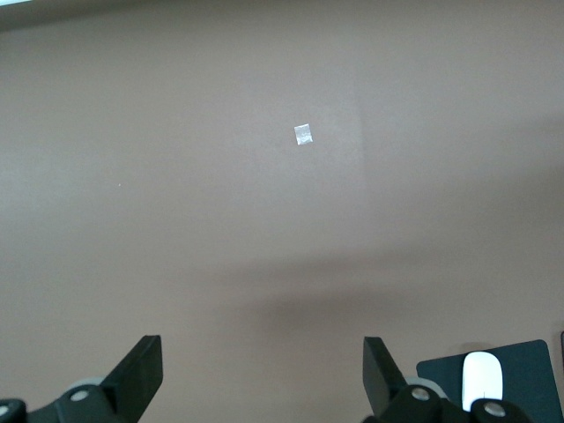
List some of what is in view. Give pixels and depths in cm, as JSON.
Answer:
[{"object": "mouse", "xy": [482, 378], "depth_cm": 53.2}]

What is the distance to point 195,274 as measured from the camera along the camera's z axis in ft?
1.927

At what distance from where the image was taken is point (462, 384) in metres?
0.546

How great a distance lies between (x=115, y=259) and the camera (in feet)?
1.969

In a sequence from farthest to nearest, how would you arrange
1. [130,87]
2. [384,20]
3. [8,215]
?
[8,215], [130,87], [384,20]

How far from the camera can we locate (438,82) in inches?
20.54

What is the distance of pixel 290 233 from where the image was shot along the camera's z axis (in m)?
0.565

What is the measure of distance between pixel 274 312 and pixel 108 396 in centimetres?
48.1

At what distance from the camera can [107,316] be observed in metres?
0.611

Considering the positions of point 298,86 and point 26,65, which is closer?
point 298,86

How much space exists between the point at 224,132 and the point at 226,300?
0.927 feet

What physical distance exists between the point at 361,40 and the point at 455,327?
0.481 m

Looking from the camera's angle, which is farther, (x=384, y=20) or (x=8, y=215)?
(x=8, y=215)

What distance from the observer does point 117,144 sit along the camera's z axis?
0.582 meters

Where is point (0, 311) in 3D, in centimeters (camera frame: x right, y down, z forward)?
(-53.1, 18.0, 63.4)

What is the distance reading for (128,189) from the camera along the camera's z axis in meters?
0.587

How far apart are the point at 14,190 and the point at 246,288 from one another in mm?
453

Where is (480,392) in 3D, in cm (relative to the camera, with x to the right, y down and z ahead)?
(30.8, 27.9, 53.2)
